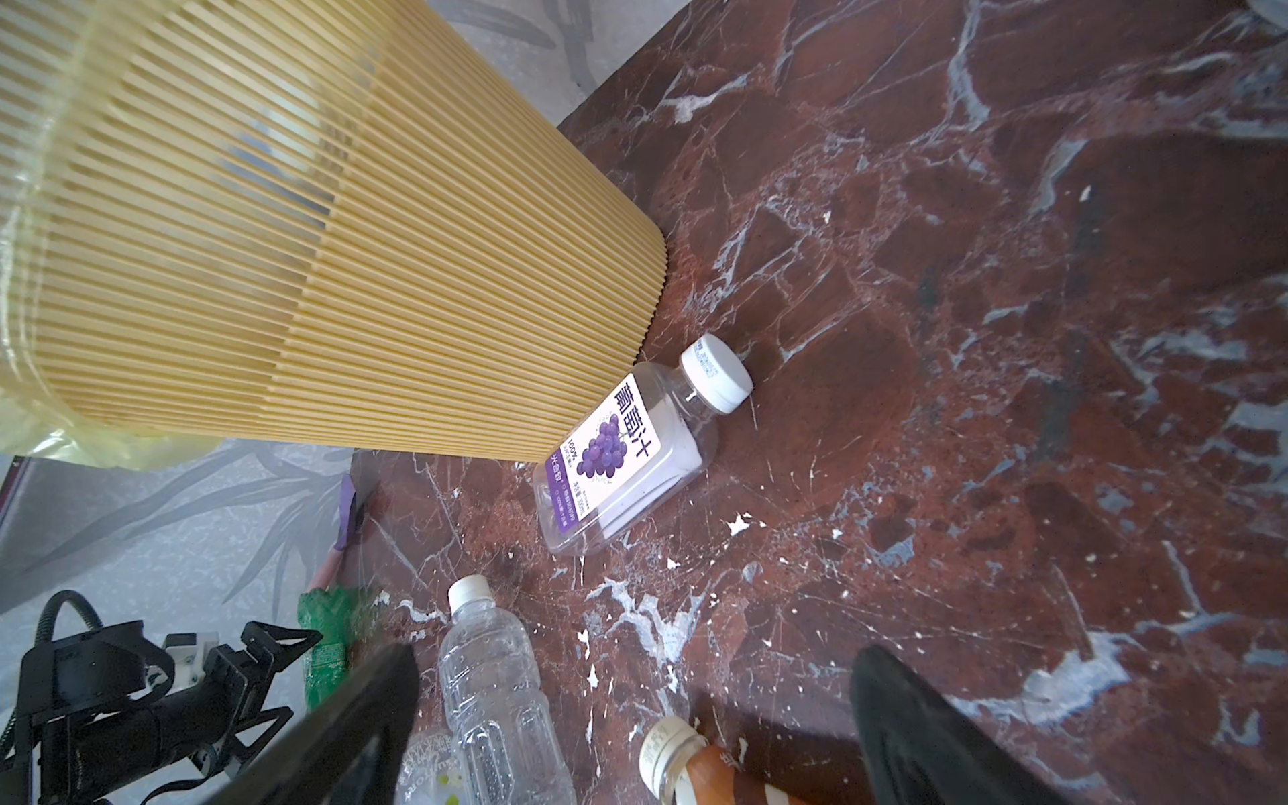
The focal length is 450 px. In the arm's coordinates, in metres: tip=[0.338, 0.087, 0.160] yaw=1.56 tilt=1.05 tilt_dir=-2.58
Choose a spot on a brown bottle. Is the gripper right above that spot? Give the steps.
Brown bottle: at (703, 777)
Spot straight below the gripper: (861, 619)
Error right in the picture: about -0.066 m
Error up in the picture: about -0.061 m
Picture right, in the arm's axes = (cos(yaw), sin(yaw)) = (cos(1.56), sin(1.56)) = (0.011, 1.000)
Picture up, in the arm's axes = (-sin(yaw), cos(yaw)) = (-1.000, 0.011)
Move = error right * picture right + error up * picture up = -0.066 * (0.011, 1.000) + (-0.061) * (-1.000, 0.011) = (0.060, -0.067) m
New position = tip + move = (0.338, 0.087) + (0.060, -0.067) = (0.398, 0.020) m
Length of the move = sqrt(0.060^2 + (-0.067)^2) = 0.090 m
Lined up (within 0.02 m)? 0.090 >= 0.02, so no
